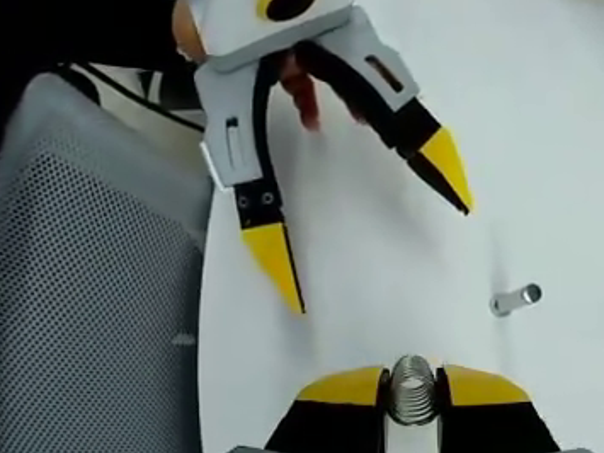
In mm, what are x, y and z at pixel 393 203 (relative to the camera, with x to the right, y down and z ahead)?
(67, -17, 259)

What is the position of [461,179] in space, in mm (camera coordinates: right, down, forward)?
(86, -26, 180)

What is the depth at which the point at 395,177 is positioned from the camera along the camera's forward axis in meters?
0.27

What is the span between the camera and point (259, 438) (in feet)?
0.73

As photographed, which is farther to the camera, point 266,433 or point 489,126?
point 489,126

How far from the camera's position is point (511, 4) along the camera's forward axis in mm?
312

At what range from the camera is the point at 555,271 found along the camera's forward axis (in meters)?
0.21

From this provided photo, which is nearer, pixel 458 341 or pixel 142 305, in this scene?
pixel 458 341

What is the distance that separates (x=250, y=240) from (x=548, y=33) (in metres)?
0.38

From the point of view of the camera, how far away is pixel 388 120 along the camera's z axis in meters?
0.18

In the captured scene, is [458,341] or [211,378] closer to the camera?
[458,341]

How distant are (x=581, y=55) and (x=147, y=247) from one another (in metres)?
0.46

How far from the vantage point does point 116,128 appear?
0.23 metres

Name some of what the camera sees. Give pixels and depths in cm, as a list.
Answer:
- coiled steel spring [415,390]: 10.0 cm

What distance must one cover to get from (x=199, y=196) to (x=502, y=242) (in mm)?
240

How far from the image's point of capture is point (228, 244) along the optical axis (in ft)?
0.90

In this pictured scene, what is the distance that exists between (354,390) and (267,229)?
9.5cm

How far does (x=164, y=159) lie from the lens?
0.27m
